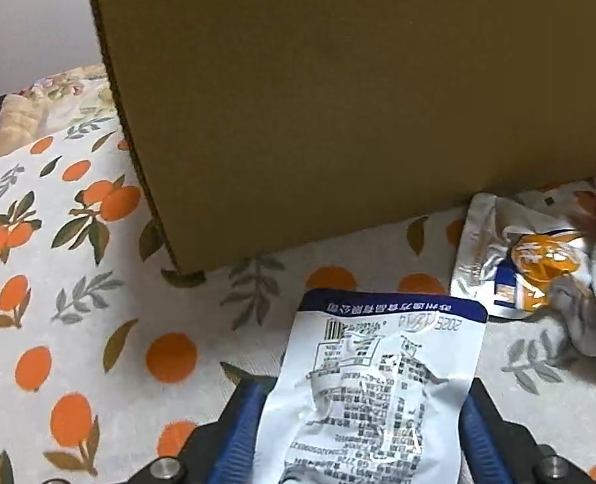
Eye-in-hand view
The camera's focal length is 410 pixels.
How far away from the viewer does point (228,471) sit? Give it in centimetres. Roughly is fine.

Approximately 8 cm.

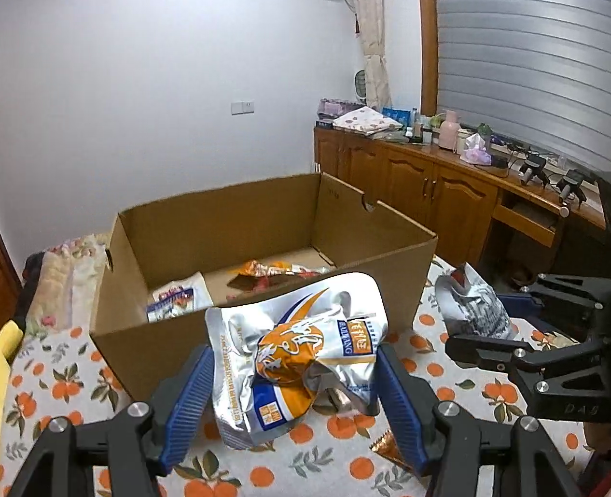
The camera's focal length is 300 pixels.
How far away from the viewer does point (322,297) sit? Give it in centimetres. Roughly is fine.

Approximately 12 cm.

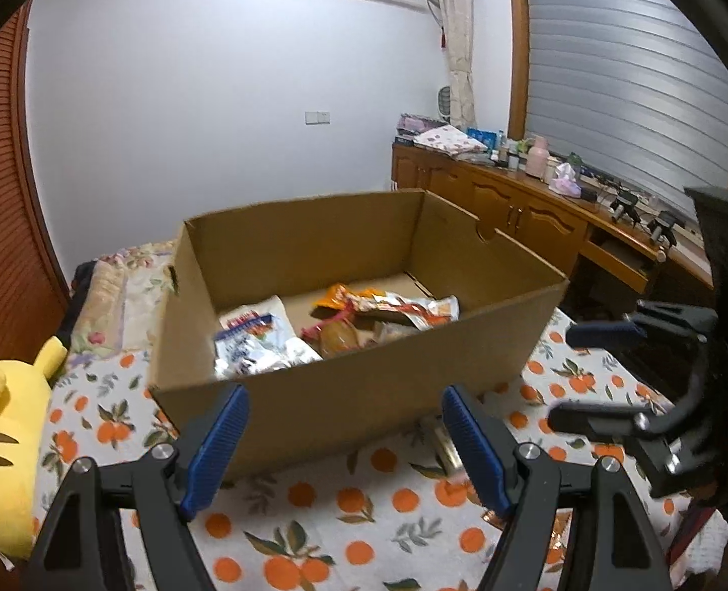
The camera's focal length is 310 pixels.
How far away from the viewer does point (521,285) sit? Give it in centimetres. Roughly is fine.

Approximately 27 cm.

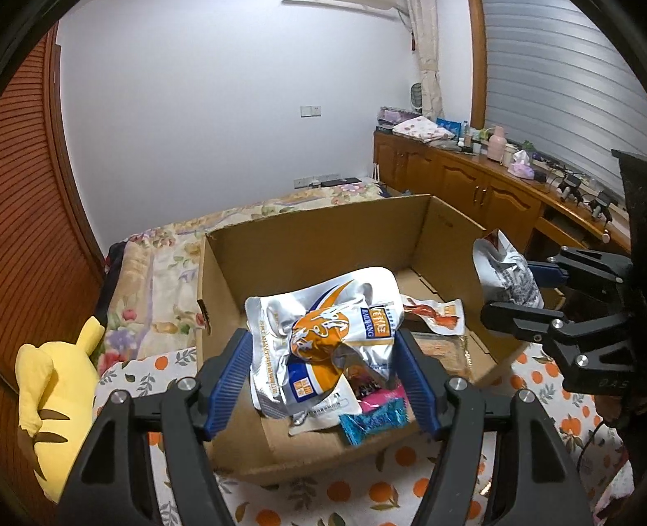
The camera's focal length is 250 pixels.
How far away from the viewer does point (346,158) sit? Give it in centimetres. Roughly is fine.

Approximately 207 cm.

